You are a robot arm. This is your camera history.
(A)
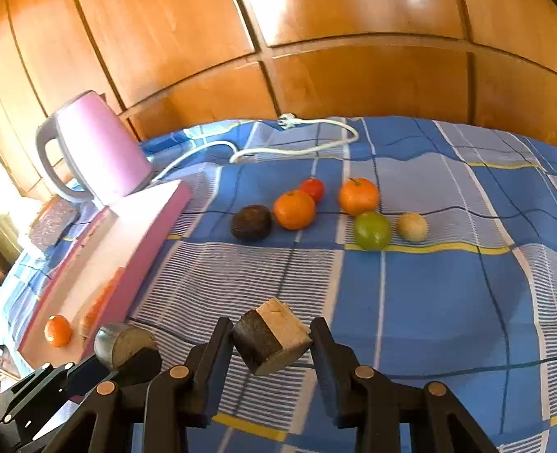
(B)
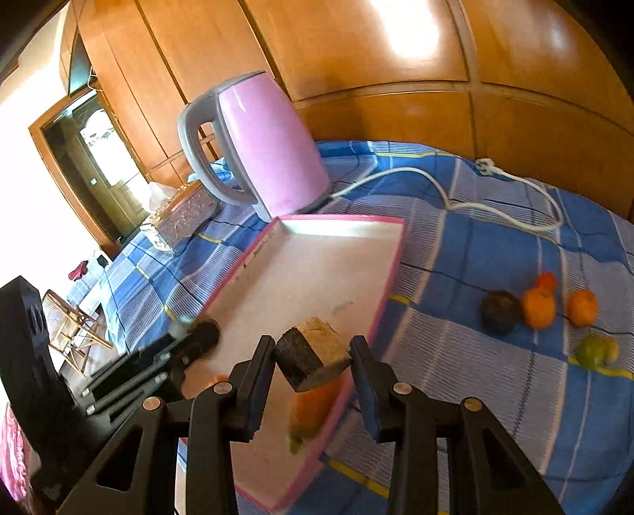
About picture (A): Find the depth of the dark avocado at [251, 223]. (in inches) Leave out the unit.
9.3
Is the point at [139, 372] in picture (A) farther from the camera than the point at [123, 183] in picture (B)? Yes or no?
No
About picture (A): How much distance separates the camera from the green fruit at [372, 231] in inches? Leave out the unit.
7.4
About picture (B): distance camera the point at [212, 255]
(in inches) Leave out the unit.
16.1
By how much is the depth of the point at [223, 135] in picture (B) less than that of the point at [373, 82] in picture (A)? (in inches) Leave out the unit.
3.7
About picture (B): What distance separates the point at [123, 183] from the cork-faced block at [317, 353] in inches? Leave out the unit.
160.7
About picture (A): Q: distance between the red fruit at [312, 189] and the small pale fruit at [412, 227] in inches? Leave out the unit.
4.3
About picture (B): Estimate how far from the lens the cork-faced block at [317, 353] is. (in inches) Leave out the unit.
3.9
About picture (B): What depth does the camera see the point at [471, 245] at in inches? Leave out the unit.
8.9
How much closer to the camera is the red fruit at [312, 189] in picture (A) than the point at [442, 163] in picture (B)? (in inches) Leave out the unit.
3.2
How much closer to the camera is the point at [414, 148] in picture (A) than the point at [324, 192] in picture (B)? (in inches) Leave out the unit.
3.1
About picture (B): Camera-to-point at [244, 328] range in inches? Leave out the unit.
10.3
